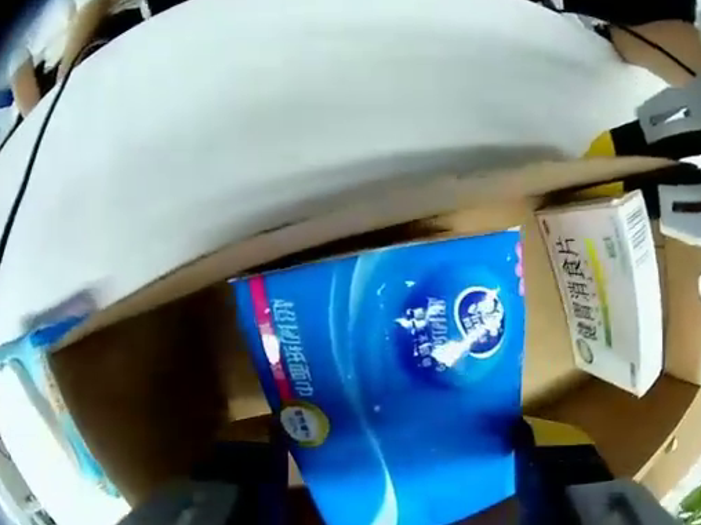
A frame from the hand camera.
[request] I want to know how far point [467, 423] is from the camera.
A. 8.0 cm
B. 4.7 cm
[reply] A
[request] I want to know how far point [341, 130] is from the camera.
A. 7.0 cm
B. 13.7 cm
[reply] B
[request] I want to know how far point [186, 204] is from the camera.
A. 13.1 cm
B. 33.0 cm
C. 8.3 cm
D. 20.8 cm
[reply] A
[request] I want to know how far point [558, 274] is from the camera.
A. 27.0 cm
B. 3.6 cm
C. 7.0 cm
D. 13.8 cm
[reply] D
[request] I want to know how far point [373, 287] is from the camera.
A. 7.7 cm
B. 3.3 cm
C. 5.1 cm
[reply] A
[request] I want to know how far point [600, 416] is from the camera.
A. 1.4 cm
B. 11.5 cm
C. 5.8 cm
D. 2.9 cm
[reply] B
